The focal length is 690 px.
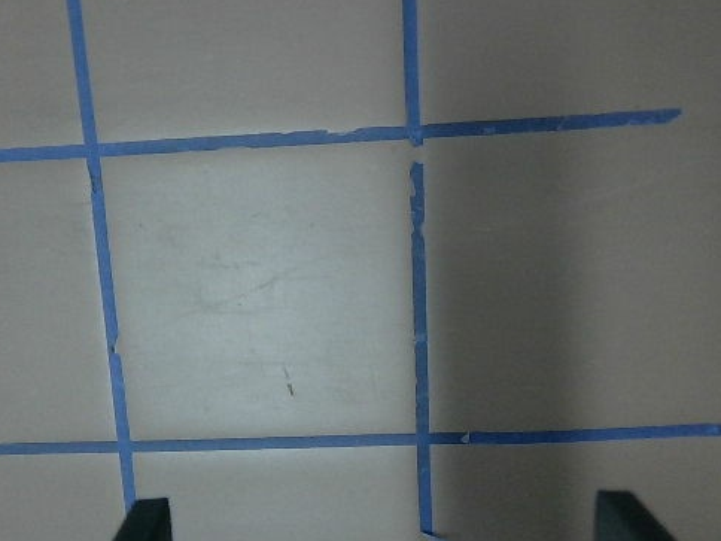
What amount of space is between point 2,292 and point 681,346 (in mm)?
522

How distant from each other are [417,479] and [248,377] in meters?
0.158

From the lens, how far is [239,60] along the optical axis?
489 mm

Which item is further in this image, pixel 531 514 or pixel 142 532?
pixel 531 514

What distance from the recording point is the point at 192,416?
0.548m

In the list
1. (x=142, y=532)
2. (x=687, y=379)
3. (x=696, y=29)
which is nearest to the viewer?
(x=142, y=532)

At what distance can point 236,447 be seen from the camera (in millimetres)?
554

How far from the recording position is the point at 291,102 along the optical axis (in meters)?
0.495

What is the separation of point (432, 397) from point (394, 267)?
107mm

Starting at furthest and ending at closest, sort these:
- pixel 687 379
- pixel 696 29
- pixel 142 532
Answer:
pixel 687 379 → pixel 696 29 → pixel 142 532

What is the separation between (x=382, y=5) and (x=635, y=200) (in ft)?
0.749

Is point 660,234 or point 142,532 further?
point 660,234

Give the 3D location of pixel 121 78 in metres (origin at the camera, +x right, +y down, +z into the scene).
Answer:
(-0.174, -0.140, 0.492)

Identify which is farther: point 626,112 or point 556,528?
point 556,528

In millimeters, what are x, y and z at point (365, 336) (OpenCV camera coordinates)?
(4, 50, 532)

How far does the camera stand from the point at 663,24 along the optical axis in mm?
482

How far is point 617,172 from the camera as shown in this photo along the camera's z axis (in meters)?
0.503

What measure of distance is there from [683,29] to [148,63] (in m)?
0.374

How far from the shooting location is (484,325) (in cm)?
52.9

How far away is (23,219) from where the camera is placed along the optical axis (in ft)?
1.692

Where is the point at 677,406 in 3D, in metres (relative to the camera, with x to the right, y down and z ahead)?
(0.241, 0.103, 0.541)

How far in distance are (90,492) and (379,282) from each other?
298 mm

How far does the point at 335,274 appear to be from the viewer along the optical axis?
52.2cm
